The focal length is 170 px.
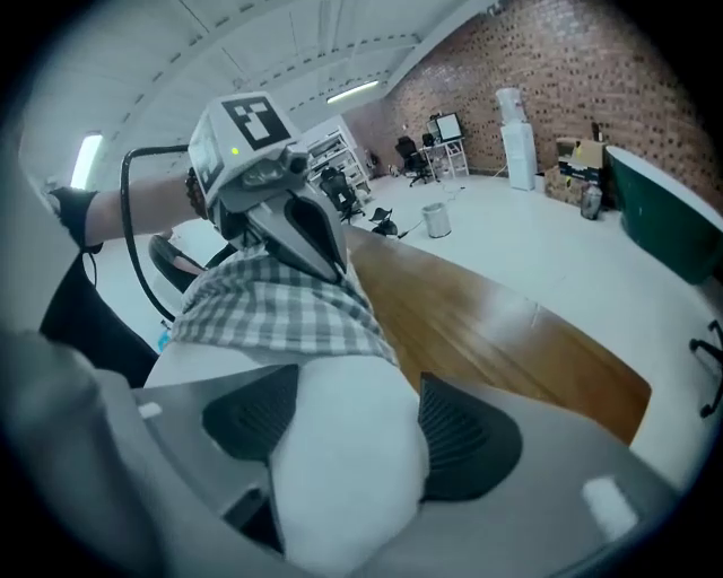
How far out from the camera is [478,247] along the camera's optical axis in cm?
128.6

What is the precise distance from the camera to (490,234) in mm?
1319

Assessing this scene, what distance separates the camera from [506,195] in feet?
5.184

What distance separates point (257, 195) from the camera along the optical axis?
14.3cm

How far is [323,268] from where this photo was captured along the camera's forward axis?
184mm

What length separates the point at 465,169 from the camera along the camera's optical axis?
255.0 cm

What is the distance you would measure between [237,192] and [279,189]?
44mm

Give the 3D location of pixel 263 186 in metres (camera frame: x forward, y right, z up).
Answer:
(0.147, -0.097, 0.098)

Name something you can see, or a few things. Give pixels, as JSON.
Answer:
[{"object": "checked cloth", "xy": [271, 309]}]

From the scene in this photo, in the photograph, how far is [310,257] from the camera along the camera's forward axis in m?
0.174

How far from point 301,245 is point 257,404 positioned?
14.4 cm

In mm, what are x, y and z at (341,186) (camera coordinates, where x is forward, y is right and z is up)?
(2912, -341, 1796)

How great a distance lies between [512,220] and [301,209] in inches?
77.04

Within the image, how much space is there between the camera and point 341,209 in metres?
3.172

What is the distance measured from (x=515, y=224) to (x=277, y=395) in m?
1.990
